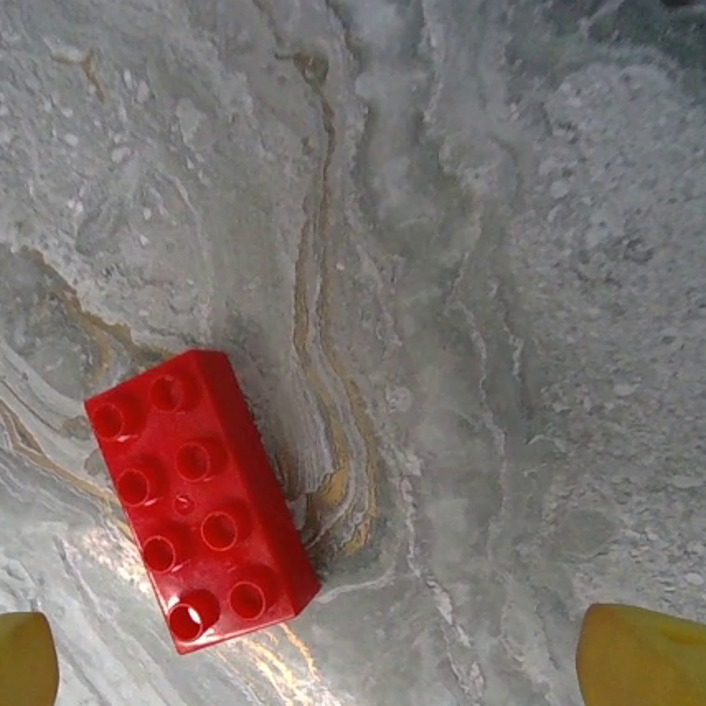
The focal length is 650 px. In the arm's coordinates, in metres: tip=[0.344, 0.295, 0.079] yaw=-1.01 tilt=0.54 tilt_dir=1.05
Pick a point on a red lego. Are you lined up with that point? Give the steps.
Red lego: pixel (226, 560)
Where the gripper would land: (388, 553)
Gap right in the image ≈ -0.034 m
Gap up in the image ≈ 0.001 m
Image right, in the arm's axes = (cos(yaw), sin(yaw)) = (cos(-1.01), sin(-1.01)) = (0.532, -0.847)
Image up, in the arm's axes = (-sin(yaw), cos(yaw)) = (0.847, 0.532)
Move = gap right × image right + gap up × image up = -0.034 × (0.532, -0.847) + 0.001 × (0.847, 0.532) = (-0.017, 0.029) m
Target = tip + move = (0.344, 0.295) + (-0.017, 0.029) = (0.327, 0.324) m
Distance to move = √((-0.017)² + 0.029²) = 0.034 m
Lined up (within 0.02 m)? 0.034 ≥ 0.02, so no
